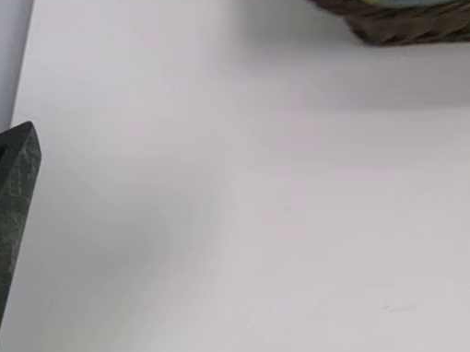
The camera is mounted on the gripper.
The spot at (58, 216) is 0.0 cm above the tabletop.
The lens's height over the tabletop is 36.9 cm.
